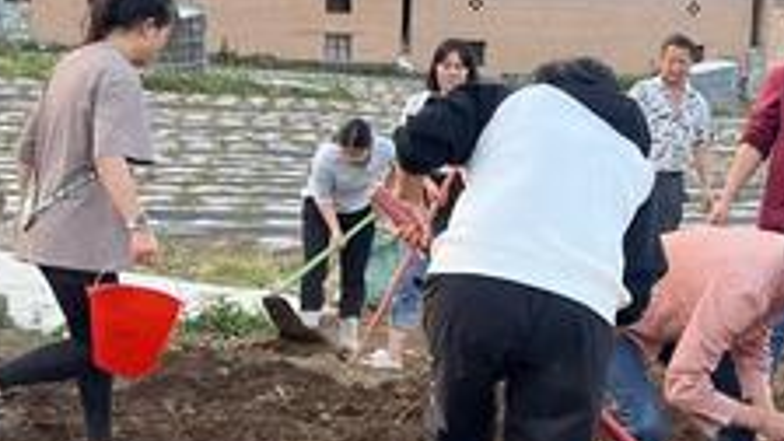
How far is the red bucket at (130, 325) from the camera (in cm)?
476.6
